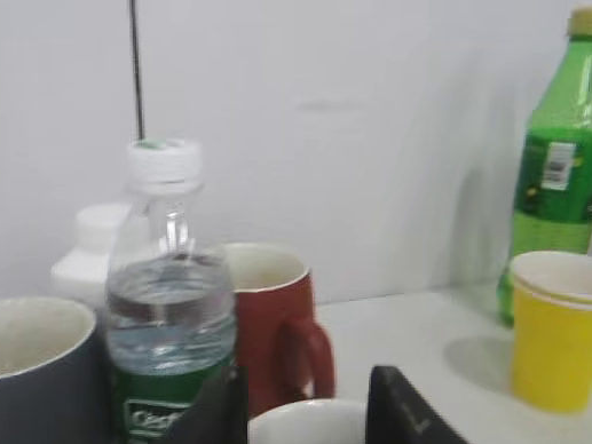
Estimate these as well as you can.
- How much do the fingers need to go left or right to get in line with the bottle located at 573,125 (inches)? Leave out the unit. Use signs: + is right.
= 7.4
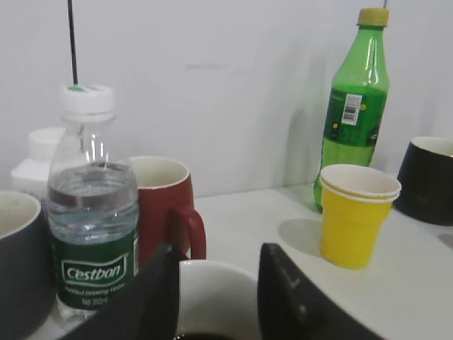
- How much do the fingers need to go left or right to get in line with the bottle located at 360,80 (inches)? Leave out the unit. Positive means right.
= 6.1
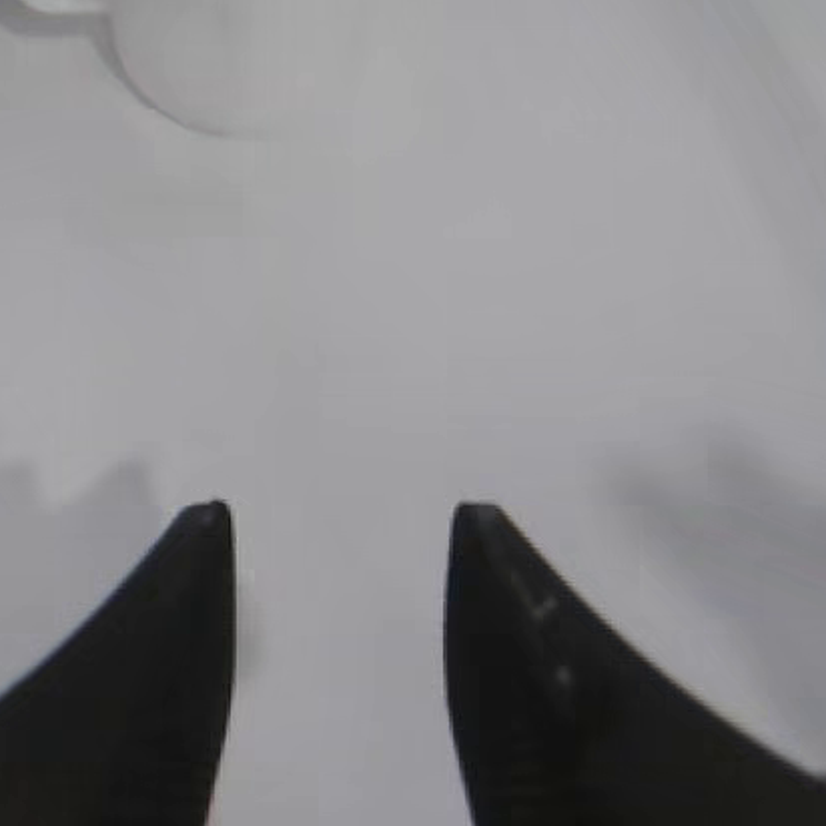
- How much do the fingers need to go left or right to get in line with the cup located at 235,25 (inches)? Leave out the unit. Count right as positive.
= -1.2
